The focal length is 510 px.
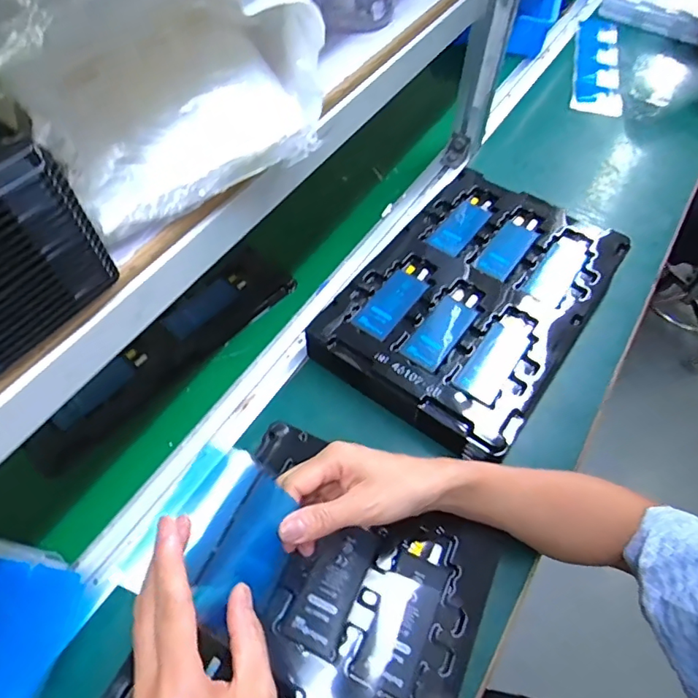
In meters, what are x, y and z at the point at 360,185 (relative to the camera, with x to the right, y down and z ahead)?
(0.016, -0.238, 0.742)

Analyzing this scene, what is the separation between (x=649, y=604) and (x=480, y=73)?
0.608 m

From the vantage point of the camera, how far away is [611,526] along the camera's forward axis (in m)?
0.428

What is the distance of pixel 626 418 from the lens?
1.437 m

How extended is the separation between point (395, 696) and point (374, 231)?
1.698 feet

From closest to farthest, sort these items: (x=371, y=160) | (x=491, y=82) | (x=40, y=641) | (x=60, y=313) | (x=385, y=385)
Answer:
1. (x=60, y=313)
2. (x=40, y=641)
3. (x=385, y=385)
4. (x=491, y=82)
5. (x=371, y=160)

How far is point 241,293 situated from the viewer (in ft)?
2.030

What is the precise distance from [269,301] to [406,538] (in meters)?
0.318

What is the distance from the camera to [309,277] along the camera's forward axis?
63.5 centimetres

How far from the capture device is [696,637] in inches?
13.43

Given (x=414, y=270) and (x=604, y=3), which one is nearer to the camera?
(x=414, y=270)

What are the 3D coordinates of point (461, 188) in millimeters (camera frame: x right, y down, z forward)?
(142, -201, 641)

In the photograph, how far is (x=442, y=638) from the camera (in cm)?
38.8

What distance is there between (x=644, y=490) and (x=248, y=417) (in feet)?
4.694

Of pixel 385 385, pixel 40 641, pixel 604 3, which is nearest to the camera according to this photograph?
pixel 40 641

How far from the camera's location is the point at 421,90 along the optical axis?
68.5 centimetres

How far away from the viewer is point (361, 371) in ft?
1.688

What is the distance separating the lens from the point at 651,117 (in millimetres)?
802

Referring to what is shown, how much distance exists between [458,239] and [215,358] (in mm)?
314

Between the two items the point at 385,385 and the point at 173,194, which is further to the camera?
the point at 385,385

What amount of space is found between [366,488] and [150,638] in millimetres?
160

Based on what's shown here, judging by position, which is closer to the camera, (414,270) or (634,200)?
(414,270)

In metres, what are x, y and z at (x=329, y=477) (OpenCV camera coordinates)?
(-0.014, 0.092, 0.365)
